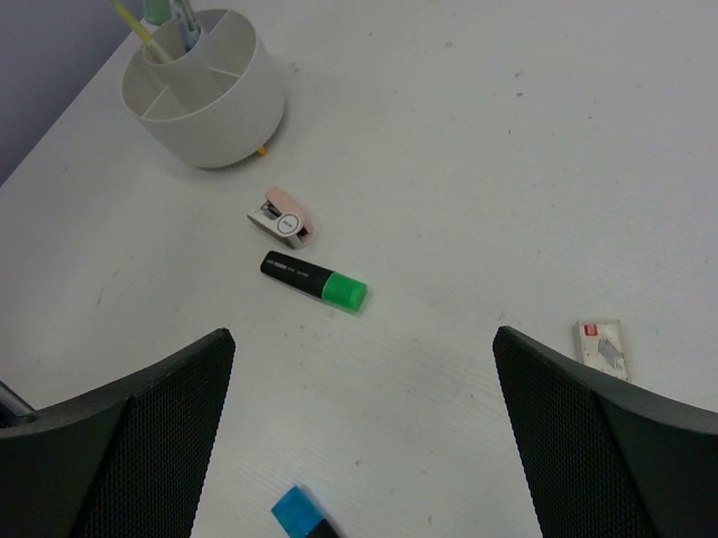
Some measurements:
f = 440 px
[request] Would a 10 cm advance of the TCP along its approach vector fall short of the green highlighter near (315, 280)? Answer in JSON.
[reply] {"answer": true}
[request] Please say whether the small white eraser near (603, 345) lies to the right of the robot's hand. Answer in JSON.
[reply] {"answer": true}
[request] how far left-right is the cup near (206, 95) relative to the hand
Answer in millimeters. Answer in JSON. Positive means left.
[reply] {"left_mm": 157}
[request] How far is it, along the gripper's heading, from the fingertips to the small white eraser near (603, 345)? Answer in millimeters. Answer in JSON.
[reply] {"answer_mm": 81}
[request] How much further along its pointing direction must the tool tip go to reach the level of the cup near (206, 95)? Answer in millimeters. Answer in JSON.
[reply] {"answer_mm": 328}
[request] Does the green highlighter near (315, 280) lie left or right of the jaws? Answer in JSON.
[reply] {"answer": "left"}
